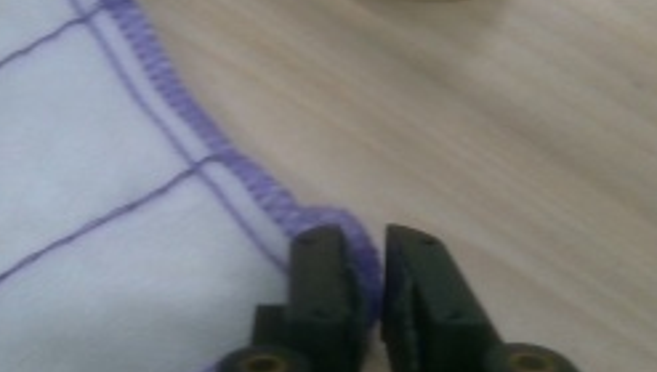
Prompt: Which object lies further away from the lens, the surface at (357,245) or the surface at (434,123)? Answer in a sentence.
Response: When the surface at (357,245) and the surface at (434,123) are compared by camera distance, the farther is the surface at (434,123).

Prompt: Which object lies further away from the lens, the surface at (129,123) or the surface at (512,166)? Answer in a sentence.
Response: When the surface at (129,123) and the surface at (512,166) are compared by camera distance, the farther is the surface at (512,166).

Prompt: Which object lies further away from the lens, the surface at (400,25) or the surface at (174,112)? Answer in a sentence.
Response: When the surface at (400,25) and the surface at (174,112) are compared by camera distance, the farther is the surface at (400,25).

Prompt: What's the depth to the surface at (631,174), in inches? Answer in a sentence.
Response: Along the camera's viewing axis, the surface at (631,174) is 5.4 in out.

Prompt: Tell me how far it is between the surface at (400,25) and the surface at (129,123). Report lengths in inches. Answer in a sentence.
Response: The straight-line distance between the surface at (400,25) and the surface at (129,123) is 3.0 in.

